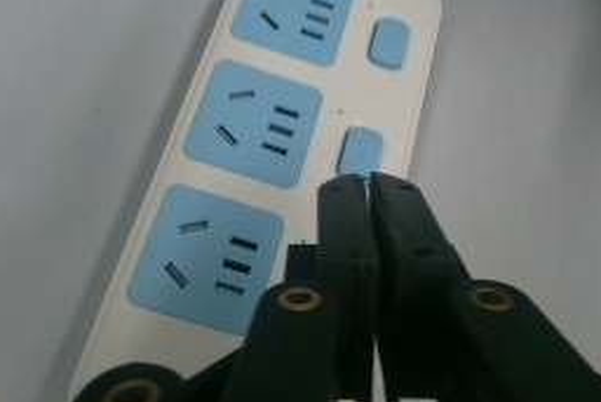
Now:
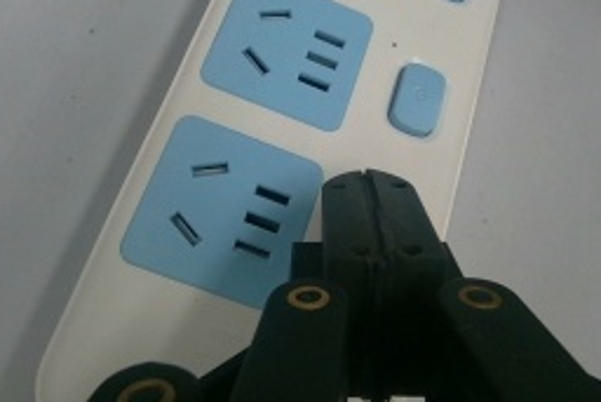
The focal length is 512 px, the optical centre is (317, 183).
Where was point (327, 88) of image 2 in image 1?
[285, 152]
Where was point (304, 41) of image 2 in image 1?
[265, 115]
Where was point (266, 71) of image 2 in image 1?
[236, 143]
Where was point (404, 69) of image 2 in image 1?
[349, 131]
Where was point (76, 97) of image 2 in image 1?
[86, 166]
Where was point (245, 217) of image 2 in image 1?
[223, 263]
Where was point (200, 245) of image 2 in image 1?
[188, 287]
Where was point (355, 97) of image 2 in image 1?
[309, 158]
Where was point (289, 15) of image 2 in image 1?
[253, 94]
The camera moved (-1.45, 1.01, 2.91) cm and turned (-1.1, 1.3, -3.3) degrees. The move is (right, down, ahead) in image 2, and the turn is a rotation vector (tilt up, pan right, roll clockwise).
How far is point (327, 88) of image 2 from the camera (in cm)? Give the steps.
In image 1: (285, 152)
Lens distortion: small
With the camera's turn undone = (285, 152) rotated by (1.1, -1.3, 3.3) degrees = (275, 140)
Disparity in x = 275 − 327 = -52 px
Pixels from centre = 275 − 317 = -42 px
Depth = (focal length × move right − pixels from centre × move ahead) / disparity = (512 × (-1.45) − (-42) × 2.91) / (-52) = (-742.4 − (-122.22)) / (-52) = -620.18 / (-52) = 11.9 cm
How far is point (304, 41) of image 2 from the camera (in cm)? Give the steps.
In image 1: (265, 115)
Lens distortion: small
With the camera's turn undone = (265, 115) rotated by (1.1, -1.3, 3.3) degrees = (257, 102)
Disparity in y = 102 − 41 = 61 px
Pixels from centre = 102 − 183 = -81 px
Depth = (focal length × move down − pixels from centre × move ahead) / disparity = (512 × 1.01 − (-81) × 2.91) / 61 = (517.12 − (-235.71)) / 61 = 752.83 / 61 = 12.3 cm
